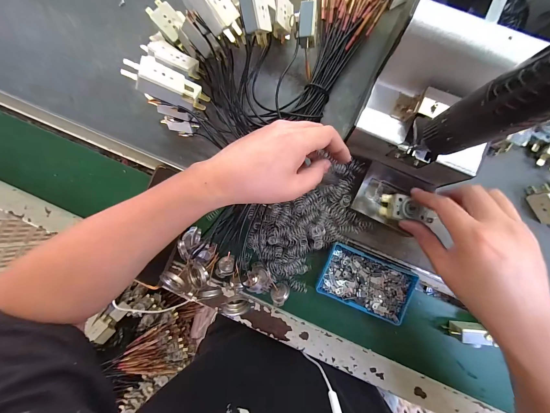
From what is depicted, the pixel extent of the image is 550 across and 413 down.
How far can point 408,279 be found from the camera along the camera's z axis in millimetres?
320

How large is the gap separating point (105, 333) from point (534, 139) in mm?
825

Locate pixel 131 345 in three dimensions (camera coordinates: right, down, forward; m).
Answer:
(-0.318, 0.307, 0.549)

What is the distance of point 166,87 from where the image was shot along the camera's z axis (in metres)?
0.225

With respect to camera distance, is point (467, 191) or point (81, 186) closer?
point (467, 191)

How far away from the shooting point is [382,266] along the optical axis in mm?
330

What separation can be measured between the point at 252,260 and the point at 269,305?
0.067 m

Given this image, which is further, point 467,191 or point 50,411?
point 467,191

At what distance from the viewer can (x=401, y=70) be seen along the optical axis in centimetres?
23.7

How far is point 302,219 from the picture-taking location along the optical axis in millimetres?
315

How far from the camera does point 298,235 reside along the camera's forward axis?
1.068ft

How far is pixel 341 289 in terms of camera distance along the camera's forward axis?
33.3 cm

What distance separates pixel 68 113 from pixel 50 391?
342 mm

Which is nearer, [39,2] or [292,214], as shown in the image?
[292,214]

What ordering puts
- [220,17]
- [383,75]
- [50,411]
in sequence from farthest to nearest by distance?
1. [383,75]
2. [220,17]
3. [50,411]

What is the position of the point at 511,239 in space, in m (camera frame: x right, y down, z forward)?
(0.193, 0.027, 0.202)

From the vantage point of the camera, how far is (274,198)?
219 millimetres

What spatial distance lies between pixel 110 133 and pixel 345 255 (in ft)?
1.213

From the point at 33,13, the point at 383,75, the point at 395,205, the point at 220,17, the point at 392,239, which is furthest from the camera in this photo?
the point at 33,13

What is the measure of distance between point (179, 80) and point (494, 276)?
32.3 centimetres

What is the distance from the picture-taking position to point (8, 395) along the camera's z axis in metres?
0.156

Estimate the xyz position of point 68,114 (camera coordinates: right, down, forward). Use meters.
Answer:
(-0.290, -0.130, 0.349)

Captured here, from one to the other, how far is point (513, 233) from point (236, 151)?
0.241 meters
